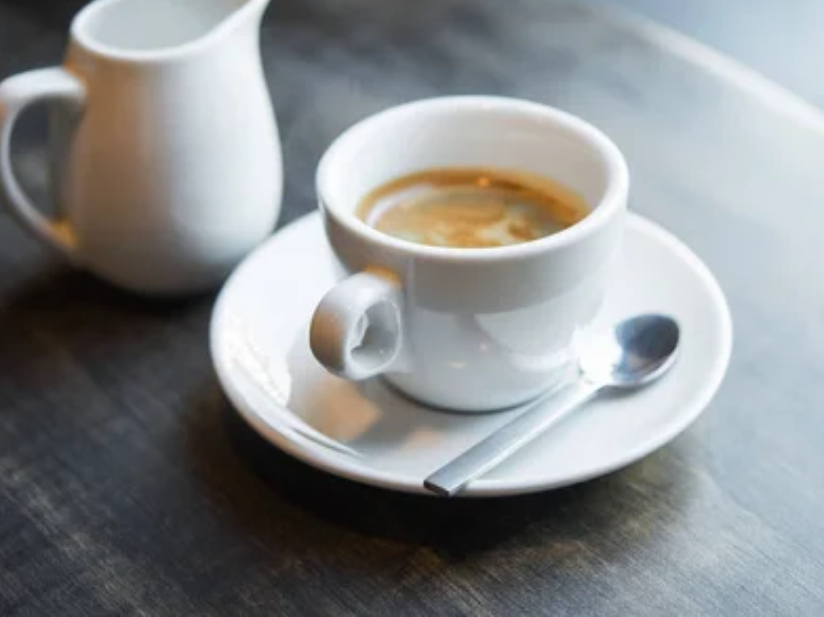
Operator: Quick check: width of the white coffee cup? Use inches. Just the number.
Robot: 3.2
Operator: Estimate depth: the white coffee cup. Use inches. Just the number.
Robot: 22.7
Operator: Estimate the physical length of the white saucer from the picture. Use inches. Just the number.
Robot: 5.2
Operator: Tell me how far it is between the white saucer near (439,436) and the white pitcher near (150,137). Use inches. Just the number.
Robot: 4.6
